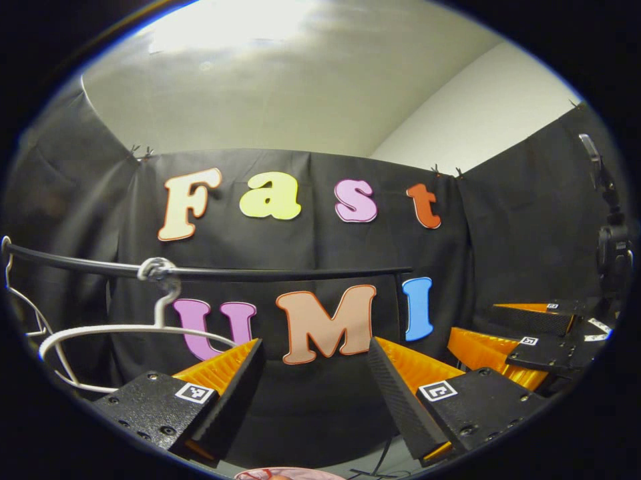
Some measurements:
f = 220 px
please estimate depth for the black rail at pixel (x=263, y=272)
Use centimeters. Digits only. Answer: 25.5
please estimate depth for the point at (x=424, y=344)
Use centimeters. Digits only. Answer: 64.8
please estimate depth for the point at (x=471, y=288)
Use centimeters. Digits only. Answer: 72.1
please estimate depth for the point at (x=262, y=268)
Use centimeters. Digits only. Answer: 65.6
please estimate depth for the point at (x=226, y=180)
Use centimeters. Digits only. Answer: 77.1
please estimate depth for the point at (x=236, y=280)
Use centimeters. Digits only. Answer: 23.5
